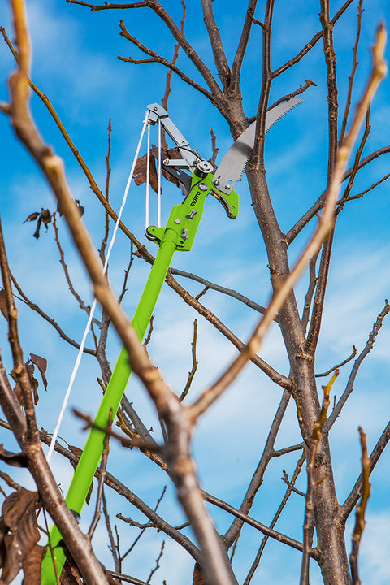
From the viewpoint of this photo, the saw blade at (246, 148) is 1475 mm away.
